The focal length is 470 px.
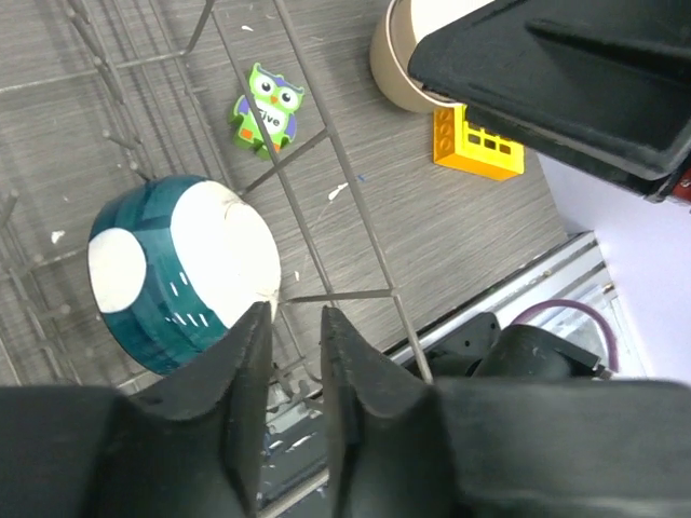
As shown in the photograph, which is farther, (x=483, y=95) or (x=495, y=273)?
(x=495, y=273)

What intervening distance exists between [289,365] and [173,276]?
0.632 feet

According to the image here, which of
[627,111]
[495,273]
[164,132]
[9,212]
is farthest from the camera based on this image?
[495,273]

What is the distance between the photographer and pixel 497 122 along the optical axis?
0.21 meters

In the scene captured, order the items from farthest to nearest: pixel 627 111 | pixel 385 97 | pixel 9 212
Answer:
pixel 385 97
pixel 9 212
pixel 627 111

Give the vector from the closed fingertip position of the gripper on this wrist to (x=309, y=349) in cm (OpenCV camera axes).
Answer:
(-1.5, 5.8, 24.7)

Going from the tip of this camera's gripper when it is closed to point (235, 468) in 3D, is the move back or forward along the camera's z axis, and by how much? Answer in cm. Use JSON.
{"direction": "back", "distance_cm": 6.9}

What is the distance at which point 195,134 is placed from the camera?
14.40 inches

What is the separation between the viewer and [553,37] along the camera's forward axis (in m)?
0.13

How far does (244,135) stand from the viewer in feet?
1.21

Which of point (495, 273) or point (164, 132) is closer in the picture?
point (164, 132)

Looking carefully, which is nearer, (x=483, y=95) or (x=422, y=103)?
(x=483, y=95)

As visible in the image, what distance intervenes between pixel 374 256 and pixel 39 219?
0.28m

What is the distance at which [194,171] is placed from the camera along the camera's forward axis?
361mm

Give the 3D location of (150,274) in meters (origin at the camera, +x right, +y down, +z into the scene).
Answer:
(-0.090, 0.007, 0.208)

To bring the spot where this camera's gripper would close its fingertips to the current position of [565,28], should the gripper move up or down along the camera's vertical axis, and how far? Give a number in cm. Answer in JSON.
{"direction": "up", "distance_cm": 7.9}

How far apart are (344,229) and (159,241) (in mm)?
234

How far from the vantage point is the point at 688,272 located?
0.55 metres

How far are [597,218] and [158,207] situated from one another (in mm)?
555

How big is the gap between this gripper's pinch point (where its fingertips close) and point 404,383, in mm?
68

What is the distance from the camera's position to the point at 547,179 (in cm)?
62.0

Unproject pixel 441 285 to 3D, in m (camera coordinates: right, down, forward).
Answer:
(0.094, 0.026, 0.477)

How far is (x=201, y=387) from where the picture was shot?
7.9 centimetres

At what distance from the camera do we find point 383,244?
448mm

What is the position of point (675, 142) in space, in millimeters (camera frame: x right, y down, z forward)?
(74, -26, 113)

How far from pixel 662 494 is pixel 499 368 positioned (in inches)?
13.01
